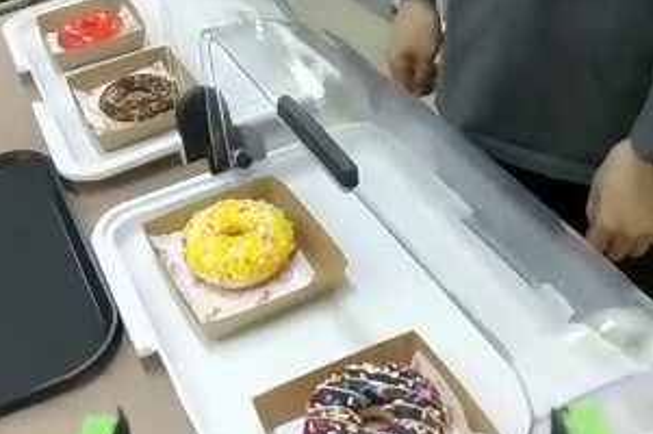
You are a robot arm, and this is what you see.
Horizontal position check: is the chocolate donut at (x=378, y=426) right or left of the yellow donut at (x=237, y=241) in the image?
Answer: right
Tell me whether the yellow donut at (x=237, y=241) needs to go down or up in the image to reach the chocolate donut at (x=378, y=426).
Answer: down
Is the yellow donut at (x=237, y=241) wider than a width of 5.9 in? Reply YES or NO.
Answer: NO
